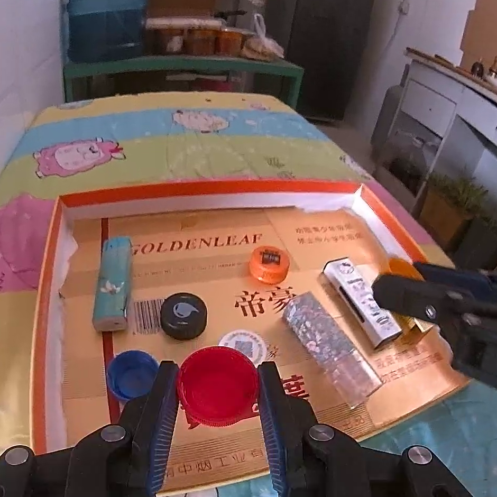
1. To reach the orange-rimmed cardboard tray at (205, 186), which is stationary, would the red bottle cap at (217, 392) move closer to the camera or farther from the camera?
farther
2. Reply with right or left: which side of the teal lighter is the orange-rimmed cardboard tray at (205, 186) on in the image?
right
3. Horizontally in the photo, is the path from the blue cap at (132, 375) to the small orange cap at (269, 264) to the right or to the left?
right
